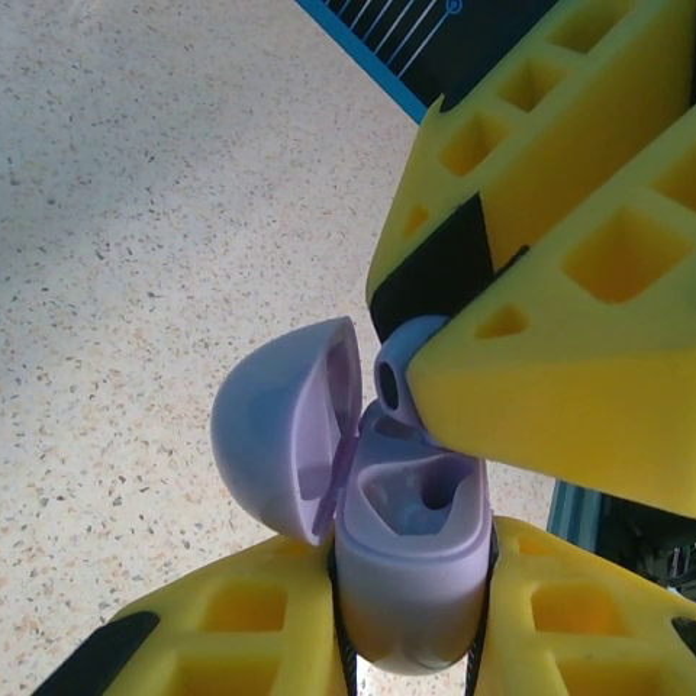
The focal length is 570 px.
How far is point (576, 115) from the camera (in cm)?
7.5
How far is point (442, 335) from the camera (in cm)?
6.8
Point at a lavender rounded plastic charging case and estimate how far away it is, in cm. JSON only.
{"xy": [303, 463], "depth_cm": 6.9}
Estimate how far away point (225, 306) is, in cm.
32.2
